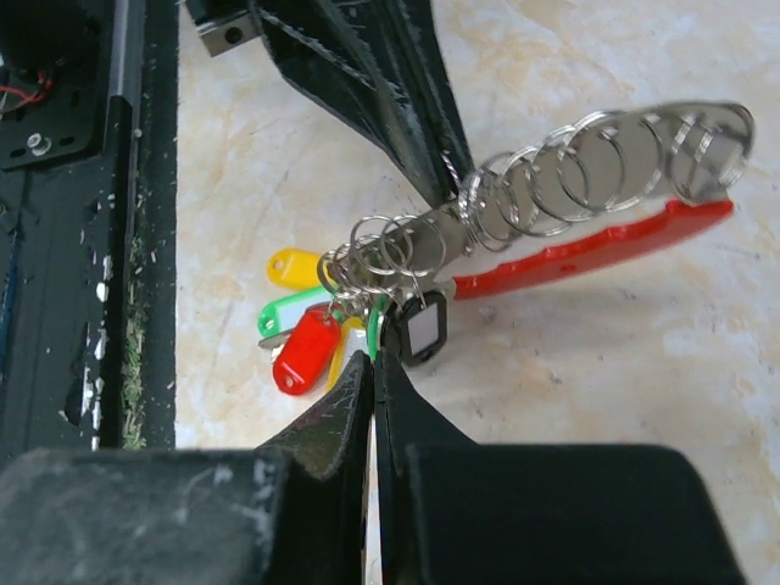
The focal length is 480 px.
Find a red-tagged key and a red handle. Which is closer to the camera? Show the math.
Red-tagged key: pixel (301, 362), depth ~ 21.6 cm
Red handle: pixel (616, 244), depth ~ 16.1 cm
Comparison: 16.1 < 21.6
Closer: red handle
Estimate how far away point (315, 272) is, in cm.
25.2
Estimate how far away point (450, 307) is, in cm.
23.6
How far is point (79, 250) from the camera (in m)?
0.285
